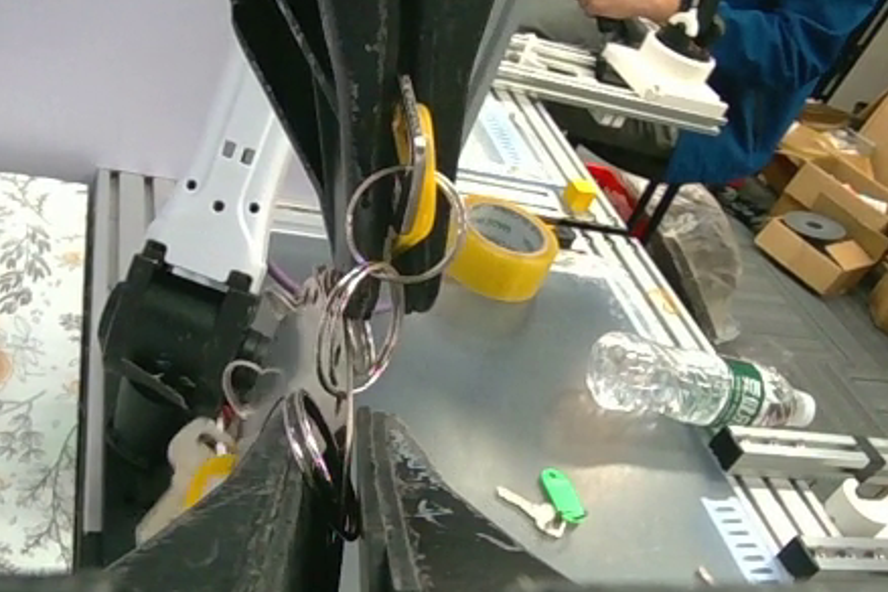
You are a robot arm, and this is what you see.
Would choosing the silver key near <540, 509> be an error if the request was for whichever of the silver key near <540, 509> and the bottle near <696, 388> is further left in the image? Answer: No.
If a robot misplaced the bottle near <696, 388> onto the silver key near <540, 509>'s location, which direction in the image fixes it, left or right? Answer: Right.
